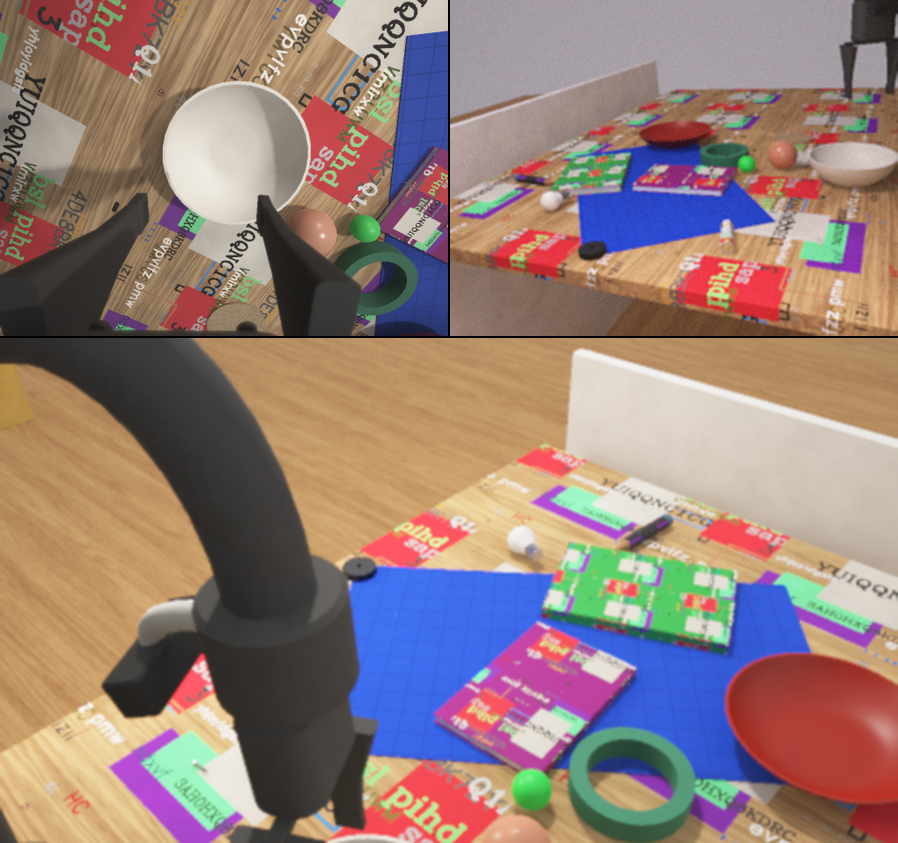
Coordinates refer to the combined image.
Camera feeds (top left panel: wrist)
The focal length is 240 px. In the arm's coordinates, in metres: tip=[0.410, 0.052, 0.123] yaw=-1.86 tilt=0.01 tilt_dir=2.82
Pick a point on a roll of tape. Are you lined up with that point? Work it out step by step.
Roll of tape: at (393, 288)
Where the gripper would land: (212, 151)
Gap right in the image ≈ 0.256 m
Gap up in the image ≈ -0.190 m
Image right, in the arm's axes = (cos(yaw), sin(yaw)) = (cos(-1.86), sin(-1.86)) = (-0.285, -0.958)
Image up, in the arm's axes = (-sin(yaw), cos(yaw)) = (0.958, -0.285)
Move = gap right * image right + gap up * image up = 0.256 * (-0.285, -0.958) + (-0.190) * (0.958, -0.285) = (-0.255, -0.191) m
Target = tip + move = (0.410, 0.052) + (-0.255, -0.191) = (0.155, -0.139) m
Length of the move = sqrt((-0.255)^2 + (-0.191)^2) = 0.319 m
Lined up (within 0.02 m)? 0.319 >= 0.02, so no
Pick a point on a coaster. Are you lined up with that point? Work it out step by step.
Coaster: at (233, 316)
Where the gripper would land: (212, 151)
Gap right in the image ≈ 0.036 m
Gap up in the image ≈ -0.253 m
Image right, in the arm's axes = (cos(yaw), sin(yaw)) = (cos(-1.86), sin(-1.86)) = (-0.285, -0.958)
Image up, in the arm's axes = (-sin(yaw), cos(yaw)) = (0.958, -0.285)
Move = gap right * image right + gap up * image up = 0.036 * (-0.285, -0.958) + (-0.253) * (0.958, -0.285) = (-0.253, 0.038) m
Target = tip + move = (0.410, 0.052) + (-0.253, 0.038) = (0.157, 0.090) m
Length of the move = sqrt((-0.253)^2 + 0.038^2) = 0.256 m
Lined up (within 0.02 m)? 0.256 >= 0.02, so no
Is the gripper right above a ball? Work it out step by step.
Ball: at (314, 228)
Where the gripper would land: (212, 151)
Gap right in the image ≈ 0.116 m
Gap up in the image ≈ -0.074 m
Image right, in the arm's axes = (cos(yaw), sin(yaw)) = (cos(-1.86), sin(-1.86)) = (-0.285, -0.958)
Image up, in the arm's axes = (-sin(yaw), cos(yaw)) = (0.958, -0.285)
Move = gap right * image right + gap up * image up = 0.116 * (-0.285, -0.958) + (-0.074) * (0.958, -0.285) = (-0.104, -0.090) m
Target = tip + move = (0.410, 0.052) + (-0.104, -0.090) = (0.306, -0.038) m
Length of the move = sqrt((-0.104)^2 + (-0.090)^2) = 0.138 m
Lined up (within 0.02 m)? 0.138 >= 0.02, so no
